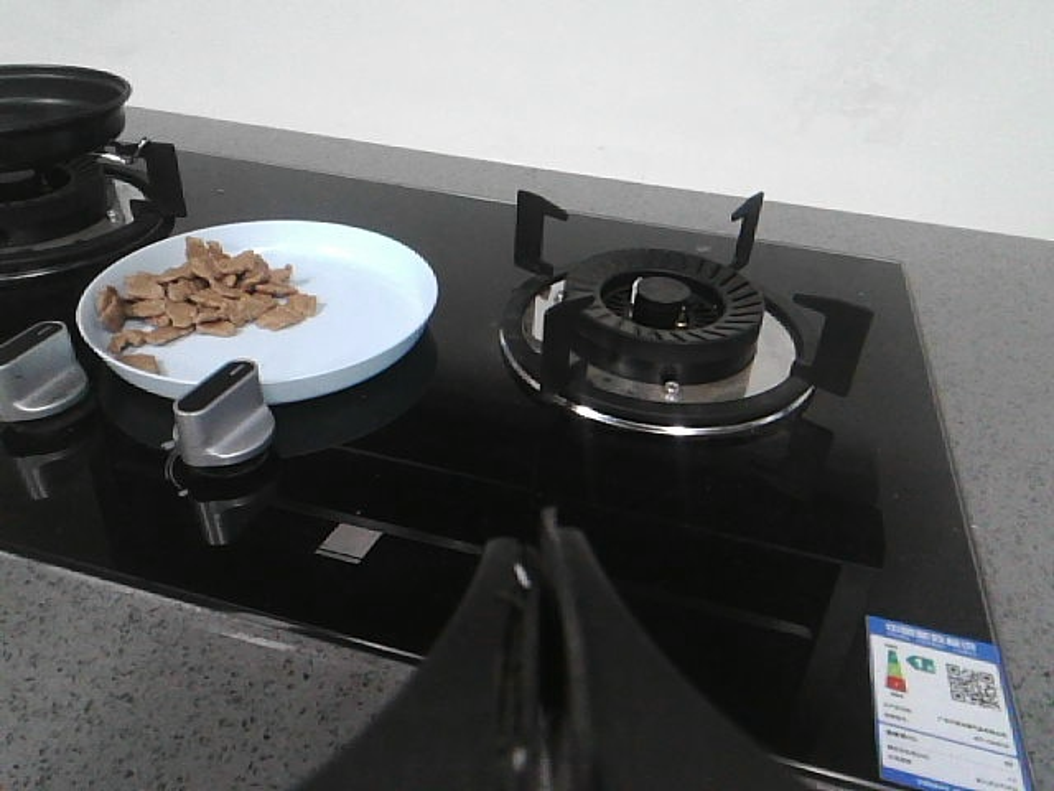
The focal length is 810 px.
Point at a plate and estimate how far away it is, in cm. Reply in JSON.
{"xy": [374, 289], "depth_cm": 48.6}
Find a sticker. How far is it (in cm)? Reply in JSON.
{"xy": [946, 732], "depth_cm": 26.7}
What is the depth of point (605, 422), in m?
0.395
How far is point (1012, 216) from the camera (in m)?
0.642
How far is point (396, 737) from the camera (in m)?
0.068
